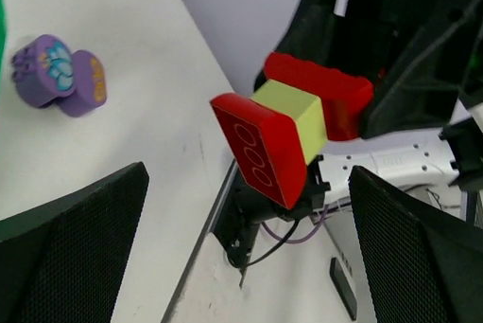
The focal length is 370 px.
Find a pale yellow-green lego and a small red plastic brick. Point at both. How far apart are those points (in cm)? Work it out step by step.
Pale yellow-green lego: at (284, 98), depth ≈ 17.8 cm
Small red plastic brick: at (260, 134), depth ≈ 15.5 cm
Difference across the image ≈ 2.0 cm
Depth difference = 17.8 − 15.5 = 2.3 cm
Distance = √(difference across the image² + depth difference²) = √(2.0² + 2.3²) = 3.0 cm
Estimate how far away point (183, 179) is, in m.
0.51
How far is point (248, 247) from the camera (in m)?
0.57
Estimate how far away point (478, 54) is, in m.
0.30
